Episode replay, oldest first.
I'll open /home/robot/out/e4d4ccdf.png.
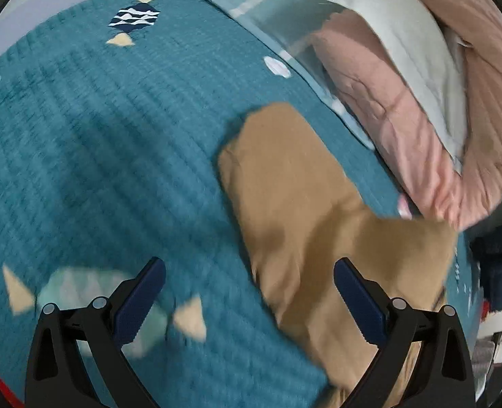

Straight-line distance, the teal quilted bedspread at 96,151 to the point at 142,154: 1.2 inches.
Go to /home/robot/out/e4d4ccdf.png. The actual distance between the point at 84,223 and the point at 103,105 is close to 3.0 inches.
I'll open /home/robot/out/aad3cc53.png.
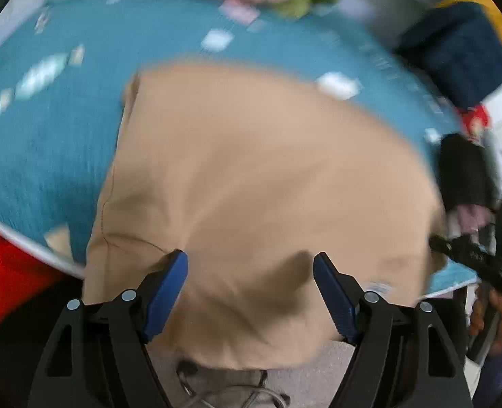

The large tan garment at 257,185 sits 5.4 inches from the camera.
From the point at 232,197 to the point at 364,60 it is 23.1 inches.
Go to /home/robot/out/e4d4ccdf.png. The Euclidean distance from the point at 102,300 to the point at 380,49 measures 12.4 inches.
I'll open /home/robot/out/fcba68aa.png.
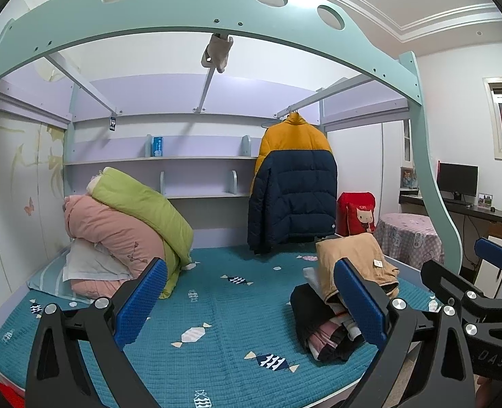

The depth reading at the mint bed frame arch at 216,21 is 14.5 inches.
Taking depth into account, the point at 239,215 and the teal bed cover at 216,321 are 33.7 inches apart.
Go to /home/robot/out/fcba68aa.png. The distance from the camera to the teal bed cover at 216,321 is 27.1 inches.
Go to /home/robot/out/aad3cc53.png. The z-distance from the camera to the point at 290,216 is 5.5 inches.
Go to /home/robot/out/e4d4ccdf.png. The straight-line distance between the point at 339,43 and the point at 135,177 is 10.1 inches.
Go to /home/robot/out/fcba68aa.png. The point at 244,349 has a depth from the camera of 21.8 inches.
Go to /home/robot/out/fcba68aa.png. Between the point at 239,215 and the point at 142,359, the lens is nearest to the point at 142,359.
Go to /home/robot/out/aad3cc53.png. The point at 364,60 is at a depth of 16.4 inches.
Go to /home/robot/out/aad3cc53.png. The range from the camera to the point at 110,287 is 3.7 inches.
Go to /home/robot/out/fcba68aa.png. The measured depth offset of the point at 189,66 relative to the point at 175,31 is 31.6 inches.
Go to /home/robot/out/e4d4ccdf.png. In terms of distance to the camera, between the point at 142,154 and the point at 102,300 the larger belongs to the point at 142,154.
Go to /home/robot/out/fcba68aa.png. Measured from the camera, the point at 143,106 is 44.0 inches away.
